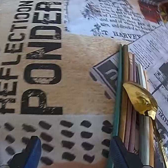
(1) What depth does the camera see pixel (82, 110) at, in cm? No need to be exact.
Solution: 15 centimetres.
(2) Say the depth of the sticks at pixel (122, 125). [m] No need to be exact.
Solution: 0.15 metres.
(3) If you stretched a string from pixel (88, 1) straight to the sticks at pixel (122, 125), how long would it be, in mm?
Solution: 222 millimetres.
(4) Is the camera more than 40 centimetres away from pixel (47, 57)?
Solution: Nope.
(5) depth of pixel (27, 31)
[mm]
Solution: 189 millimetres.
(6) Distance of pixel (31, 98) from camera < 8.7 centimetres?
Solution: Nope.
